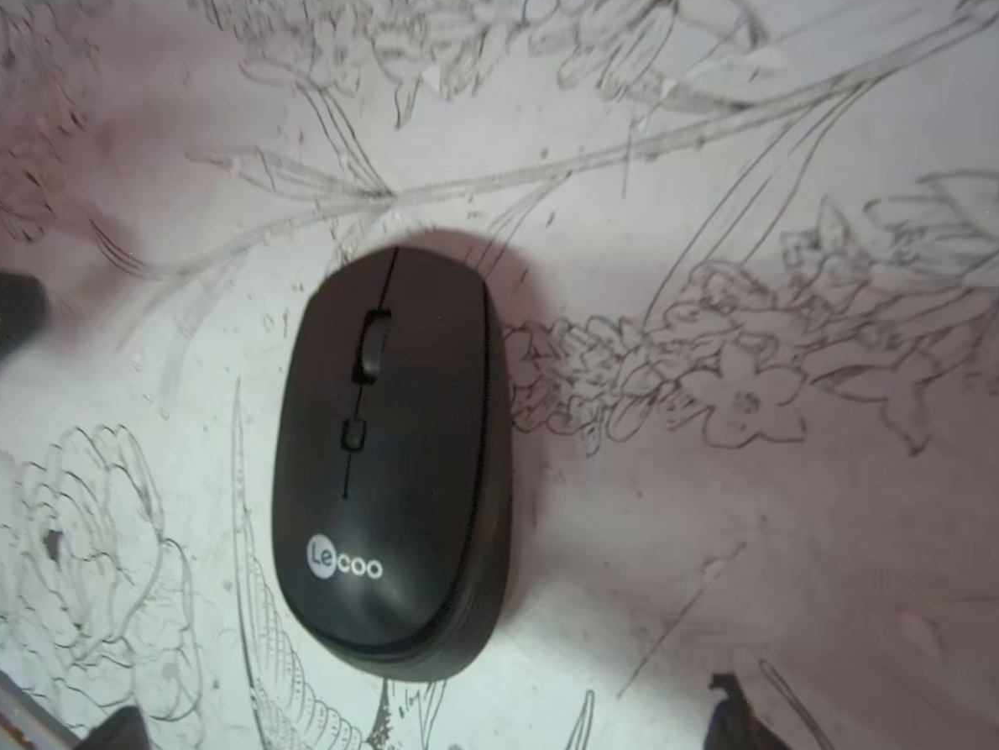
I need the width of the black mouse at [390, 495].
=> 2.3 inches.
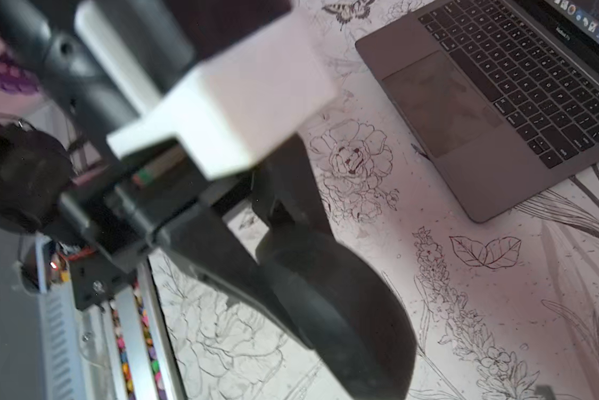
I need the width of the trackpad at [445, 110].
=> 3.5 inches.
